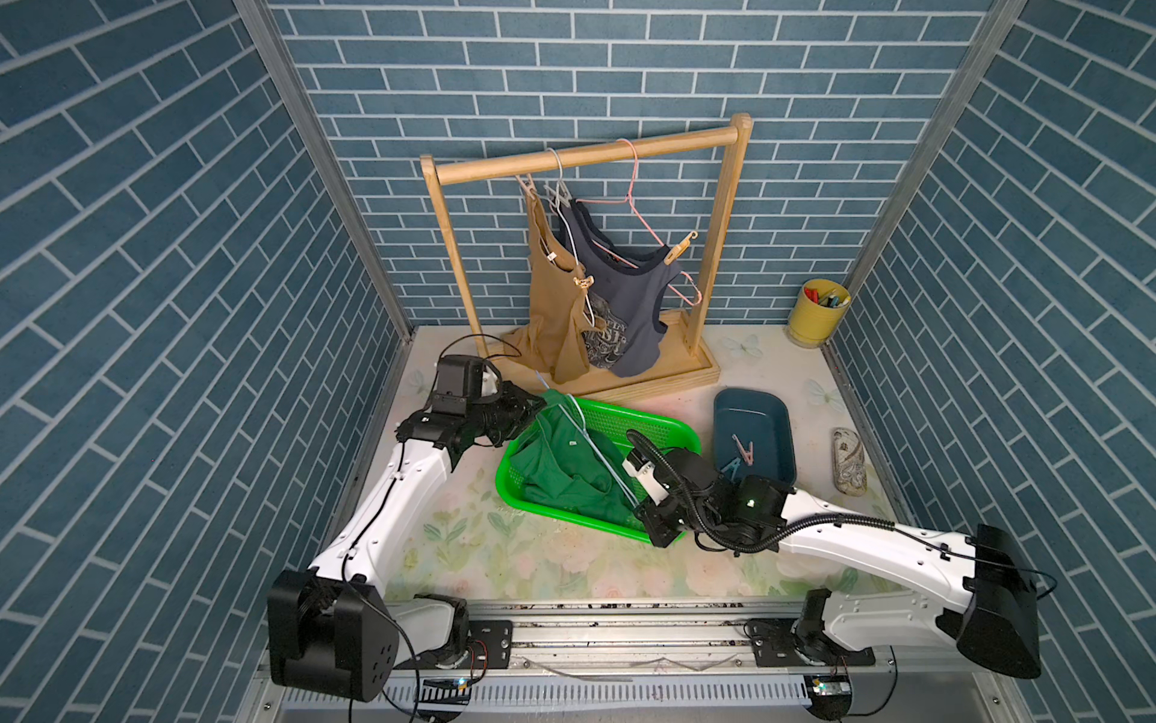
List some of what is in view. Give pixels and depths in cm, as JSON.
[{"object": "wooden clothes rack", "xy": [697, 364], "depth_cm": 115.6}, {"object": "yellow pen cup", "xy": [820, 303], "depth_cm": 115.6}, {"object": "dark grey tank top", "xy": [624, 325], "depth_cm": 100.1}, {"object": "yellow clothespin", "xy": [675, 253], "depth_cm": 77.1}, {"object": "tan tank top", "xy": [560, 339], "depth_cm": 94.4}]
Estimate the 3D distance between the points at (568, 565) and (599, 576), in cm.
6.3
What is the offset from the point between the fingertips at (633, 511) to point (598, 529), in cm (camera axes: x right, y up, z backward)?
-6.0, -3.8, -1.8
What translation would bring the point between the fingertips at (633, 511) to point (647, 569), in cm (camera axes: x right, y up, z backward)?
3.2, -13.2, -6.9
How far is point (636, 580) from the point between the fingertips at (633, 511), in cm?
15.7
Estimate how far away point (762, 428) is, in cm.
102.8
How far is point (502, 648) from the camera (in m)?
0.743
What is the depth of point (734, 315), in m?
1.239
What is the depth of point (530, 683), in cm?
72.1
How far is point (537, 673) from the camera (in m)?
0.728
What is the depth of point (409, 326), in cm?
125.4
